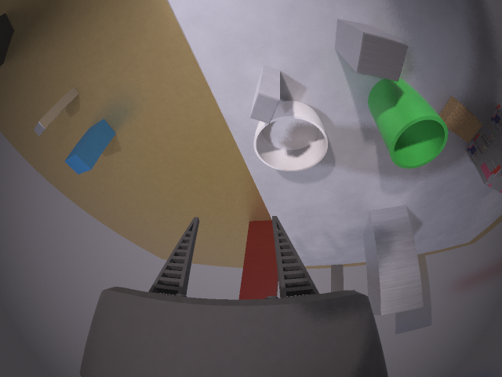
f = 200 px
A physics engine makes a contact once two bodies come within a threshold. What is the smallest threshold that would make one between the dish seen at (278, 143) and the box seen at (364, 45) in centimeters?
6.0
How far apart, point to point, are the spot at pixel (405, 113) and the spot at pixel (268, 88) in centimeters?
10.2
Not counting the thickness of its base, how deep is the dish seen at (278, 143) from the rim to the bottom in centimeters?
2.8
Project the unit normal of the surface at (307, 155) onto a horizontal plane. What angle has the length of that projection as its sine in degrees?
84
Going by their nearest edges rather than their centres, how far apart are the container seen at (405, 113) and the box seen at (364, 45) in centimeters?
2.9
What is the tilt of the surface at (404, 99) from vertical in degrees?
2
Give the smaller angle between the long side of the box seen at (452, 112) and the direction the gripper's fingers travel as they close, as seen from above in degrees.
7
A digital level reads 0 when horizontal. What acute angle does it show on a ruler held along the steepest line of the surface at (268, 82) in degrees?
90
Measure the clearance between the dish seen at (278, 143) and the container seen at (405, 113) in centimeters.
4.9
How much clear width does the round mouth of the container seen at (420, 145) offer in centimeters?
5.0
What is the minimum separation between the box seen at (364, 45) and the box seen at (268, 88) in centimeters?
5.3
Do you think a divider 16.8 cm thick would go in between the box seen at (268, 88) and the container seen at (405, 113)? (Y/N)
N.
